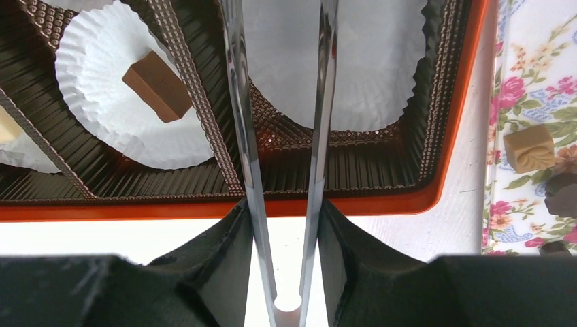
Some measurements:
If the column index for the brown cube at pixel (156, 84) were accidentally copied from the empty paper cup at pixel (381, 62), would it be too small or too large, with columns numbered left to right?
too large
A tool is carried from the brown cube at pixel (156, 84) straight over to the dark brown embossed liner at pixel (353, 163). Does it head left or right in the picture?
right
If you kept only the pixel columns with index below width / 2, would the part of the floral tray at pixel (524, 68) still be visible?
no
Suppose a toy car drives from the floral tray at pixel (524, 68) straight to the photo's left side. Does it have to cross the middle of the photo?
yes
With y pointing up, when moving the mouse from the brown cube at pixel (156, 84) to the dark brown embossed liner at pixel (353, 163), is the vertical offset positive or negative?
negative
